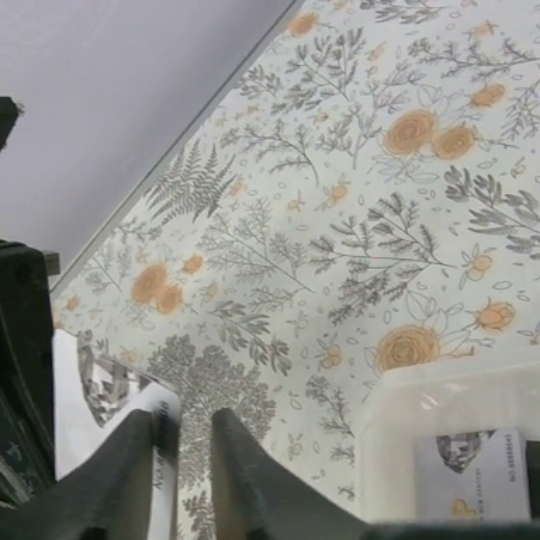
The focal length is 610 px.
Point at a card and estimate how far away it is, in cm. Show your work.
Pixel: (470, 464)
Opposite edges: (417, 479), (525, 474)
Size in the image = √((525 − 417)² + (479 − 474)²) = 108 px
Physical size ≈ 5.3 cm
Distance from the camera = focal length × physical size ÷ size in the image = 610 × 5.3 ÷ 108 = 29.9 cm
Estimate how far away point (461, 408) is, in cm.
33.1
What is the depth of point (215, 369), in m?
0.483
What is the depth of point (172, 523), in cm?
15.4
